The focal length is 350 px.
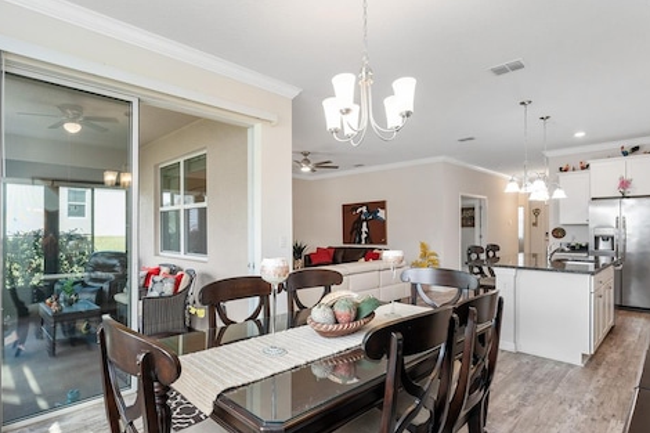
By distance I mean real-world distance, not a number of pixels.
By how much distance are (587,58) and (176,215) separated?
194 inches

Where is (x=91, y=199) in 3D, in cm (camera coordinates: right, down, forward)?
(-165, -11, 234)

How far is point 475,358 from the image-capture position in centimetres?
175

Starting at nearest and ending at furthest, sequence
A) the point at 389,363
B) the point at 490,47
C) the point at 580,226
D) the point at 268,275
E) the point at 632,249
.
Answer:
1. the point at 389,363
2. the point at 268,275
3. the point at 490,47
4. the point at 632,249
5. the point at 580,226

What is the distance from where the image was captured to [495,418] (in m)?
2.51

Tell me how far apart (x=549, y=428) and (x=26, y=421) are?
3347 mm

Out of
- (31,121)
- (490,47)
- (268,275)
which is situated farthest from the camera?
(490,47)

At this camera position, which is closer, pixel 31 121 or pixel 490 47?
pixel 31 121

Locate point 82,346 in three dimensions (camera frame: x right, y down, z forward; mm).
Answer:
(-1746, 933, 2353)

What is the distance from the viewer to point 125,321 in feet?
8.10

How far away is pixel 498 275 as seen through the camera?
4.03 meters

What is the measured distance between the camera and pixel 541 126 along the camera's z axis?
527cm

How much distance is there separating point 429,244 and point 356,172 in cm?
243

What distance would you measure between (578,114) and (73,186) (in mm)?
5531

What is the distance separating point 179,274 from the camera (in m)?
4.00

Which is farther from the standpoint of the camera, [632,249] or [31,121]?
[632,249]

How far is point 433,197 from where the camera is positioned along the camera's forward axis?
7.28m

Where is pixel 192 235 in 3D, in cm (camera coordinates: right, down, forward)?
(-185, 27, 473)

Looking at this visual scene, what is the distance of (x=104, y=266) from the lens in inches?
95.2

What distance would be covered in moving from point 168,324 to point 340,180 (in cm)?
600

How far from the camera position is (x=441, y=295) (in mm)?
5445

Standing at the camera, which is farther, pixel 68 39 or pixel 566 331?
pixel 566 331

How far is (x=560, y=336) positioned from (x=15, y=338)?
4.46 meters
